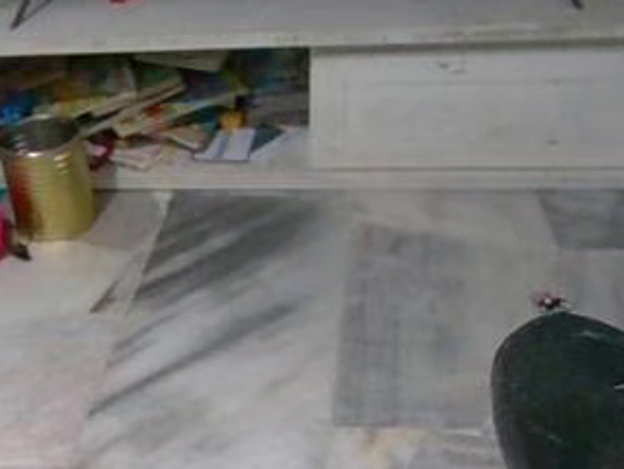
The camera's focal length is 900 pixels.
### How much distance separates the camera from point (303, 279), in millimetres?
1309 millimetres

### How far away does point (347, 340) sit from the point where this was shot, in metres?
1.199 metres

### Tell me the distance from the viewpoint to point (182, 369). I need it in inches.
45.3 inches

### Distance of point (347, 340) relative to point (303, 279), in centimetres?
14.6 centimetres

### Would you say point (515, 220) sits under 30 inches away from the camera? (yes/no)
no

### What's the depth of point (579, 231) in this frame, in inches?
55.4 inches

